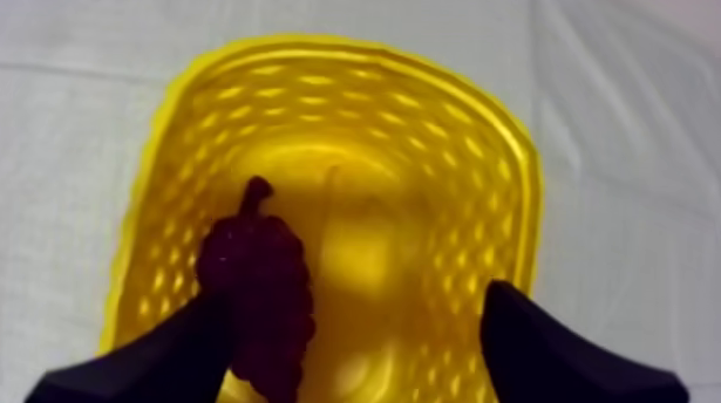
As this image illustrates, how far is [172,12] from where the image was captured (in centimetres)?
29.9

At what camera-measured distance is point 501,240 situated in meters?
0.232

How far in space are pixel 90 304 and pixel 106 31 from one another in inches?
7.79

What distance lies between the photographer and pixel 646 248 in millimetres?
339

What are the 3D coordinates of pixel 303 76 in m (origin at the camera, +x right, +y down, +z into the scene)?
(-0.028, -0.061, 0.216)

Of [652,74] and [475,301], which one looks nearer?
[475,301]

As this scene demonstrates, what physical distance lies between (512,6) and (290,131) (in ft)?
0.768

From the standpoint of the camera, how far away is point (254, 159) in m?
0.271

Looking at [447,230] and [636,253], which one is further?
[636,253]

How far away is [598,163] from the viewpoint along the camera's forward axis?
34.3cm

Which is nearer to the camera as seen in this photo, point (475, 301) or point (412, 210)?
point (475, 301)

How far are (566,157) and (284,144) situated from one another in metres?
0.220

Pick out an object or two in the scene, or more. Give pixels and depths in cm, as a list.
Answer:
- yellow basket (355, 49): 20.4 cm

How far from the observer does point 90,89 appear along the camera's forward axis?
0.913 ft

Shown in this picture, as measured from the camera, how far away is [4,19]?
0.893ft

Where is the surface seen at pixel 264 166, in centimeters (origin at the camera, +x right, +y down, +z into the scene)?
(-6.0, -2.1, 28.0)

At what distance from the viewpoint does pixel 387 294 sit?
0.945ft

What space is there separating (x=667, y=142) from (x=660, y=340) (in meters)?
0.188
